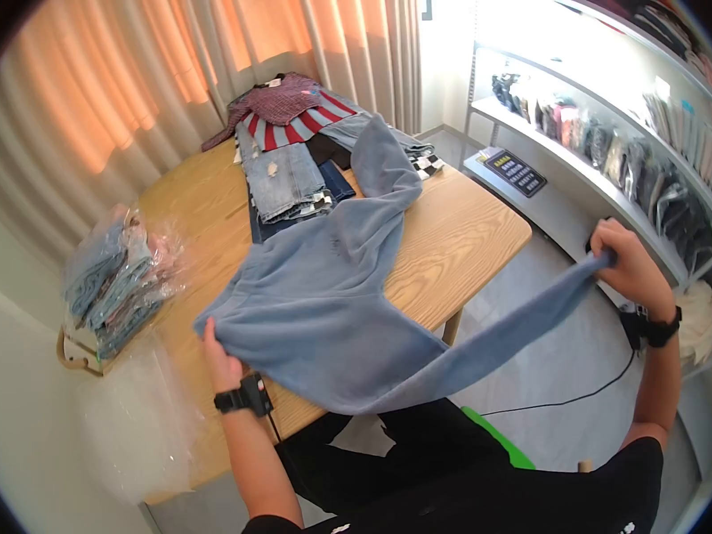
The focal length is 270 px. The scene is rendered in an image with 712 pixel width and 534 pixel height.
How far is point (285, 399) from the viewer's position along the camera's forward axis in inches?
17.45

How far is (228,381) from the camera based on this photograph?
384 millimetres

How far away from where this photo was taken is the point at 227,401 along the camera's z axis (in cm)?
36.1

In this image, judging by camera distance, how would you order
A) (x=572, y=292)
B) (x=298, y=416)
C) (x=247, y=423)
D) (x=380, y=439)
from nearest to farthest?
(x=572, y=292)
(x=247, y=423)
(x=298, y=416)
(x=380, y=439)

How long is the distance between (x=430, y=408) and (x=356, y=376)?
305 mm

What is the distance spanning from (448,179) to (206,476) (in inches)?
34.97

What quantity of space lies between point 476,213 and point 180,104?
125.4cm

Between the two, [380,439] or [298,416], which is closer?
[298,416]

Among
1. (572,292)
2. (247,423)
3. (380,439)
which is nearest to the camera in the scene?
(572,292)

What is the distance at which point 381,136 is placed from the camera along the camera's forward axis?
683mm

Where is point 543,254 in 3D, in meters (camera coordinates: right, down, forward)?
(1.070, -0.079, 1.297)

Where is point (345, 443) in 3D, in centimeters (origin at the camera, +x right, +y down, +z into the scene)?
(-5.0, 77.8, 102.9)

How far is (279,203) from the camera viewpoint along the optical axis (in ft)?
2.130

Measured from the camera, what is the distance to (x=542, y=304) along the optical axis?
0.979ft

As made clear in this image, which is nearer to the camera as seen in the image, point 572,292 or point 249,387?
point 572,292

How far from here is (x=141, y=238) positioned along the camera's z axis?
0.500 m

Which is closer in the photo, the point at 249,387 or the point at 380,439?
the point at 249,387

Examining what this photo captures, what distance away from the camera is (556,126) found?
3.218 feet

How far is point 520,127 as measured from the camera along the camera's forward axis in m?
1.116

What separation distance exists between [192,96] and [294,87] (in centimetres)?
46.2

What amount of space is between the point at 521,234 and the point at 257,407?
65.0cm

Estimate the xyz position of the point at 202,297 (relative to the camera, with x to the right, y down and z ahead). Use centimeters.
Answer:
(-36.3, 7.0, 57.4)

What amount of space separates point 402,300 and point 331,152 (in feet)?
1.700
